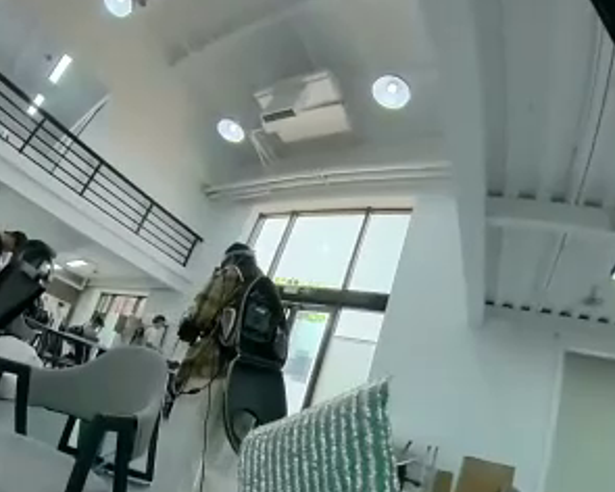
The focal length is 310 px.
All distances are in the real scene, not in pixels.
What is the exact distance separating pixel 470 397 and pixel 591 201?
2435 mm

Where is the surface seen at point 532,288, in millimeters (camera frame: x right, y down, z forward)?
(2375, 315, 2834)

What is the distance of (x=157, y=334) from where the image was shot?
5.289 metres

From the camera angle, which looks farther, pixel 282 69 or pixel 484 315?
pixel 282 69

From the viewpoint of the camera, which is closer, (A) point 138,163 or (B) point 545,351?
(B) point 545,351

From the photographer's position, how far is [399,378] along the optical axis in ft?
11.306

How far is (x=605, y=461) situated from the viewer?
1865 mm

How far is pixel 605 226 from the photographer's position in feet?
5.368

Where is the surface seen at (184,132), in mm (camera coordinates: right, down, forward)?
(-2349, -2239, 6281)

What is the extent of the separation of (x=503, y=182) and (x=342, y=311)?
124.98 inches

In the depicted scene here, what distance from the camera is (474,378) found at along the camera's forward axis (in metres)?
3.050

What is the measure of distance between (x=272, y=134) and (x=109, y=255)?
3597mm

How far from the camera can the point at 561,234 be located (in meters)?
2.094

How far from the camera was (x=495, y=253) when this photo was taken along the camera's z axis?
2641mm

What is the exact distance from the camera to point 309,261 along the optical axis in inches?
218.98

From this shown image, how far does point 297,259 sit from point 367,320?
1.865 m

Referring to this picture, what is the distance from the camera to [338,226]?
571.6 cm

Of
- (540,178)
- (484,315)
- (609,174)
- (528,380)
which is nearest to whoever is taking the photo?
(609,174)

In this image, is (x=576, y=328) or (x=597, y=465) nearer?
(x=597, y=465)

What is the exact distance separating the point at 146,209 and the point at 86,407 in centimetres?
574.9

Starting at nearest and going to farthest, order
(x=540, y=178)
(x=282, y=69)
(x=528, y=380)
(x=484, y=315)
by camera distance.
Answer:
1. (x=540, y=178)
2. (x=528, y=380)
3. (x=484, y=315)
4. (x=282, y=69)

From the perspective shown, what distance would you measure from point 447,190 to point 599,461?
4.267 metres

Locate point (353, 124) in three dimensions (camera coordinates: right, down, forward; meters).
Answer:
(0.683, -1.998, 5.254)
